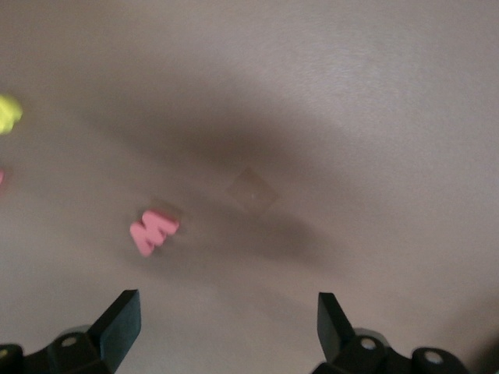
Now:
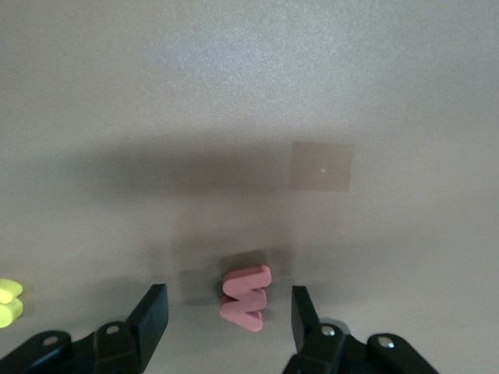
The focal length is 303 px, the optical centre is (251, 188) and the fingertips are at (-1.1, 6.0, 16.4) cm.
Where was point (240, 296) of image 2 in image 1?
[149, 227]
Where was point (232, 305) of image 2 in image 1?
[140, 229]
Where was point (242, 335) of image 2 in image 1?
[133, 251]
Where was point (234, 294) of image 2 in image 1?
[146, 223]
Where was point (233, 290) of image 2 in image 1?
[147, 220]
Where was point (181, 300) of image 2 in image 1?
[117, 204]
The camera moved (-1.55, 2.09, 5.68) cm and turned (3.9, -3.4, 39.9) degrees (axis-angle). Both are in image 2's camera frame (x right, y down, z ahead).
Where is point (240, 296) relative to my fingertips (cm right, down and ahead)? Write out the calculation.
In image 1: (149, 227)
Lens distortion: small
Without the rotation = (149, 227) rotated by (-3.9, 3.4, -39.9) degrees = (221, 297)
Shift in x = 221 - 240 = -19 px
Pixels from centre = 221 - 251 = -30 px
Depth = (focal length × move right - pixels from centre × move ahead) / shift = (303 × (-1.55) - (-30) × 5.68) / (-19) = (-469.65 - (-170.4)) / (-19) = -299.25 / (-19) = 15.8 cm
Right of the camera = (x - centre x) × depth / focal length = (240 - 251) × 15.8 / 303 = -0.6 cm
Down from the camera = (y - centre y) × depth / focal length = (296 - 188) × 15.8 / 303 = 5.6 cm
From the fingertips = (right, down, depth) - fingertips = (-0.6, 5.6, 15.8) - (-1.1, 6.0, 16.4) = (0.5, -0.4, -0.6) cm
Between the fingers? yes
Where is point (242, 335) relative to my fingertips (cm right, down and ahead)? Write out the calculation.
In image 1: (133, 251)
Lens distortion: small
Without the rotation = (133, 251) rotated by (-3.9, 3.4, -39.9) degrees = (224, 326)
Shift in x = 224 - 242 = -18 px
Pixels from centre = 224 - 251 = -27 px
Depth = (focal length × move right - pixels from centre × move ahead) / shift = (303 × (-1.55) - (-27) × 5.68) / (-18) = (-469.65 - (-153.36)) / (-18) = -316.29 / (-18) = 17.6 cm
Right of the camera = (x - centre x) × depth / focal length = (242 - 251) × 17.6 / 303 = -0.5 cm
Down from the camera = (y - centre y) × depth / focal length = (335 - 188) × 17.6 / 303 = 8.5 cm
From the fingertips = (right, down, depth) - fingertips = (-0.5, 8.5, 17.6) - (-1.1, 6.0, 16.4) = (0.6, 2.5, 1.2) cm
Between the fingers? no
